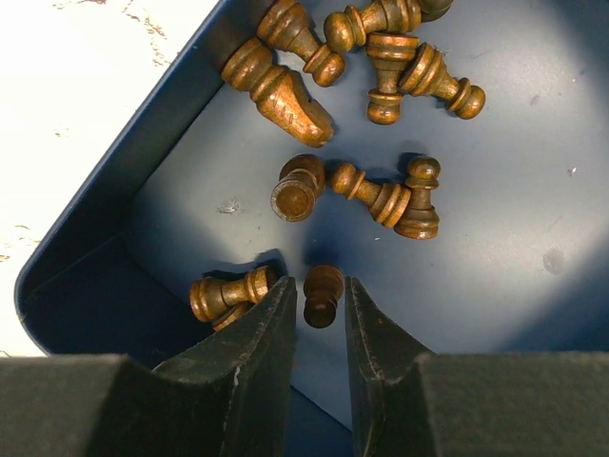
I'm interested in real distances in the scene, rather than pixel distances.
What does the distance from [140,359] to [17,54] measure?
0.114 m

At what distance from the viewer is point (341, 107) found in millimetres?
143

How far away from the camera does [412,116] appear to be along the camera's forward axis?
0.462ft

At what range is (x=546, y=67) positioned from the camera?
0.425 feet

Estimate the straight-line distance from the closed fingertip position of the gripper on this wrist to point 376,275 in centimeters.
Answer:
2.8

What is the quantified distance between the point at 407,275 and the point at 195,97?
0.100 meters

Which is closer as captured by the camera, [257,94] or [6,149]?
[257,94]

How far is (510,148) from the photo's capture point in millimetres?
140

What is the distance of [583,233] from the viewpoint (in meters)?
0.147

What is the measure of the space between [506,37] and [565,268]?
0.090m

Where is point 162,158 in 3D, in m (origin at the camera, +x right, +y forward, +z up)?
(-0.051, 0.154, 0.025)

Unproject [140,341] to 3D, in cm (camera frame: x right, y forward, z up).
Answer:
(-5.6, 14.7, -3.9)

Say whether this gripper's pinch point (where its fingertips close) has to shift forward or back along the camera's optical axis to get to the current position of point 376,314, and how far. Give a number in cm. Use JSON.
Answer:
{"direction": "back", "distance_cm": 4.6}

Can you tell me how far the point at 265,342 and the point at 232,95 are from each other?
0.092 metres

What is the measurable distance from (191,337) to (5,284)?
91 mm

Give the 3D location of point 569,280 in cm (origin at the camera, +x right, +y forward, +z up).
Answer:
(10.5, 15.4, -2.1)

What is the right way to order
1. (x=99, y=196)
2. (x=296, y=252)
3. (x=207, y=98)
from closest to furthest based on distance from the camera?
(x=99, y=196), (x=207, y=98), (x=296, y=252)

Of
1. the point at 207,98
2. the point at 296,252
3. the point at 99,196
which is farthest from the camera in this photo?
the point at 296,252

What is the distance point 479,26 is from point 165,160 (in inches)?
4.64

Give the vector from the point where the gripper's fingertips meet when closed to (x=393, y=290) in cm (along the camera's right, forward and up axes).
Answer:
(3.1, 1.6, -0.5)

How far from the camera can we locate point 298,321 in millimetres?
175

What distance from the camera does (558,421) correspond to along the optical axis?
2.9 cm

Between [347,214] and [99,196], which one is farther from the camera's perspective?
[347,214]

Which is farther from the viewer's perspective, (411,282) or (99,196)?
(411,282)

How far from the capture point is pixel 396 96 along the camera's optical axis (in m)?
0.128

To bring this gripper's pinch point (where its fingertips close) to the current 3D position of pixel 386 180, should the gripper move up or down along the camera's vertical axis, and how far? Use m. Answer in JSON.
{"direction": "up", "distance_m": 0.038}

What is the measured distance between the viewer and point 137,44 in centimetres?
14.6
